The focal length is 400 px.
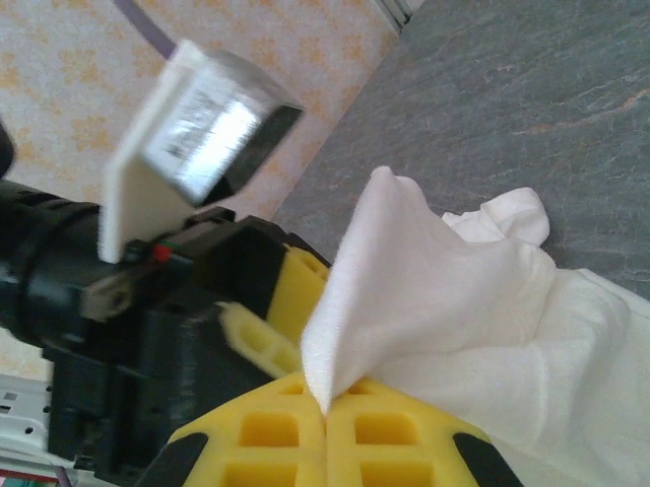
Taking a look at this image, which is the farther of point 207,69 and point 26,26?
point 26,26

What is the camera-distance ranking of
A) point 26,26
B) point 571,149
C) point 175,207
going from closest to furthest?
point 175,207, point 571,149, point 26,26

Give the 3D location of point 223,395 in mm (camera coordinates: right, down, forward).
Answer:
(-27, 40, 101)

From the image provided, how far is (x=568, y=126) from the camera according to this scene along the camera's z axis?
0.365 m

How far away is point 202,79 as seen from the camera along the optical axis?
0.112 m

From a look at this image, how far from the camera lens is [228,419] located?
0.222 ft

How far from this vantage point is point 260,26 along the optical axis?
672mm

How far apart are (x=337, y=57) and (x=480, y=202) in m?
0.505

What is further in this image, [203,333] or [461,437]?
[203,333]

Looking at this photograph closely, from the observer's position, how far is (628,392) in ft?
0.693

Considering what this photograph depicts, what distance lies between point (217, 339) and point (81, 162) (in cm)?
60.7

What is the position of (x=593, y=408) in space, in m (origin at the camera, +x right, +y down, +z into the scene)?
(0.136, 0.087, 0.203)

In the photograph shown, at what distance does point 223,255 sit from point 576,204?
29.2 cm

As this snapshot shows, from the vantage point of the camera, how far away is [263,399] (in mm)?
75

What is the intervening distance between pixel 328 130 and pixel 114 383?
723 millimetres

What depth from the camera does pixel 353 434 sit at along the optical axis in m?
0.064

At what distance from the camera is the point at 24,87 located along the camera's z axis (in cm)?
53.1
